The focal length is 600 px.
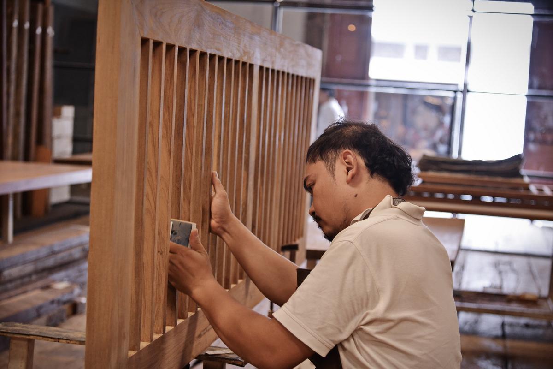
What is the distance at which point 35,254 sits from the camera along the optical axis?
3982 millimetres

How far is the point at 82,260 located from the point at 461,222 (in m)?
2.81

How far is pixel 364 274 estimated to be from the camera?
1225 mm

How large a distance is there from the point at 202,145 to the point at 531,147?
5.63 m

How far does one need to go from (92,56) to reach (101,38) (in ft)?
20.7

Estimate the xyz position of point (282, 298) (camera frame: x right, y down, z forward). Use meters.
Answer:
(0.02, 0.34, 1.78)

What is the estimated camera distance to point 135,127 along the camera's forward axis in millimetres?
1201

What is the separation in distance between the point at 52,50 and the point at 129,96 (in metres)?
4.84

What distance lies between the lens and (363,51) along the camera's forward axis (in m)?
6.76

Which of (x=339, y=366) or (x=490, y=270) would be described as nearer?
(x=339, y=366)

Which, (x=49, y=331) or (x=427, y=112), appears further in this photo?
(x=427, y=112)

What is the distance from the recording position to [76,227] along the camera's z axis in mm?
4824

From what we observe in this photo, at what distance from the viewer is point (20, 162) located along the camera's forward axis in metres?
4.81

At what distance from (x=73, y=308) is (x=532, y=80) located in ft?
16.3

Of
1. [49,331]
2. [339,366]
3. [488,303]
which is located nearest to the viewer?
[339,366]

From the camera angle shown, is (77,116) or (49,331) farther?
(77,116)

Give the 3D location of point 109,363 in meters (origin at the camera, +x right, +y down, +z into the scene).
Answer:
(-0.33, 0.35, 1.19)

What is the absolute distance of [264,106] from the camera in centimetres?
201

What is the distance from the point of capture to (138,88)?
1.20 meters

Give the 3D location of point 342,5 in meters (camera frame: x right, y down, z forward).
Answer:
(0.72, -1.94, 6.57)

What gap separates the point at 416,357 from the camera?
4.12ft

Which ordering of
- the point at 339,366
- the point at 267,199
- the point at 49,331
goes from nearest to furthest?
the point at 339,366
the point at 49,331
the point at 267,199

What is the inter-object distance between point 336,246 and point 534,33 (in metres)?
5.89
